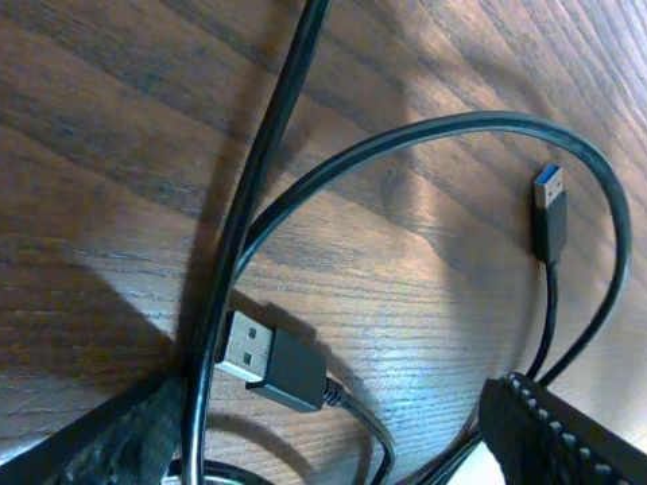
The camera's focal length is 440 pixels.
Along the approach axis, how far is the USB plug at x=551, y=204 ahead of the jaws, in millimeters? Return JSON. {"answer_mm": 83}
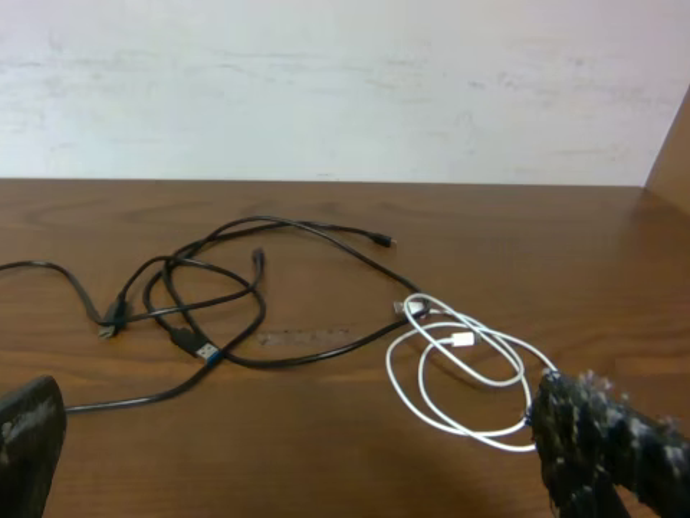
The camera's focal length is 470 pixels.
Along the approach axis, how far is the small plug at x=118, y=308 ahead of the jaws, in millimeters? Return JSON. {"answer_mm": 252}
